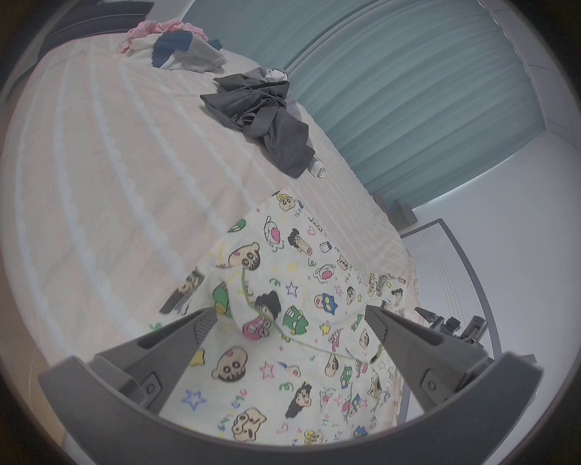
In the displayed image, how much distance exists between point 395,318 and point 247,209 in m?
0.238

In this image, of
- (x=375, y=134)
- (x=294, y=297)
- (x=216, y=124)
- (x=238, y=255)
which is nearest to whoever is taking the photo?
(x=238, y=255)

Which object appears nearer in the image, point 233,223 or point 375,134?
point 233,223

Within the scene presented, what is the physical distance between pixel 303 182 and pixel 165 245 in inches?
14.71

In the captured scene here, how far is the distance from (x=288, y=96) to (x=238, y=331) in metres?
0.705

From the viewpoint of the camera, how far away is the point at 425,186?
1200mm

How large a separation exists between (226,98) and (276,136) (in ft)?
0.476

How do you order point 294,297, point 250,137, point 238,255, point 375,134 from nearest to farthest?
point 238,255
point 294,297
point 250,137
point 375,134

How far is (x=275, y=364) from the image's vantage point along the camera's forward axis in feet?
0.537

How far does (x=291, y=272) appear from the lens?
259mm

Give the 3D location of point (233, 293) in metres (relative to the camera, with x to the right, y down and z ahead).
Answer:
(-0.068, 0.073, 0.174)

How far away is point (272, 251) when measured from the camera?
0.816ft

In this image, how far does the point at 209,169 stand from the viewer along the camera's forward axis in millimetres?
228

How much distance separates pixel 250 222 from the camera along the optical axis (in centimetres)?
24.0

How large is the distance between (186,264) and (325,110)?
1467mm

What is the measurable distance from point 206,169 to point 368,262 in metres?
0.545

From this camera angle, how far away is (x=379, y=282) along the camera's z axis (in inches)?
19.40

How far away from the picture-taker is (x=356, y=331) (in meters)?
0.307

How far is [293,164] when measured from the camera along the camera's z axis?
1.243 feet

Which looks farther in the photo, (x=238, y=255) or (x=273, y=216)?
(x=273, y=216)

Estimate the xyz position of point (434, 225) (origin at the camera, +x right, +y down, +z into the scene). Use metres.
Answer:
(1.196, -0.057, 1.011)

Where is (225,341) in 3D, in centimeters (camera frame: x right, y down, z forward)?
(-7.1, 11.9, 14.4)

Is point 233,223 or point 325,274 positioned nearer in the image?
point 233,223
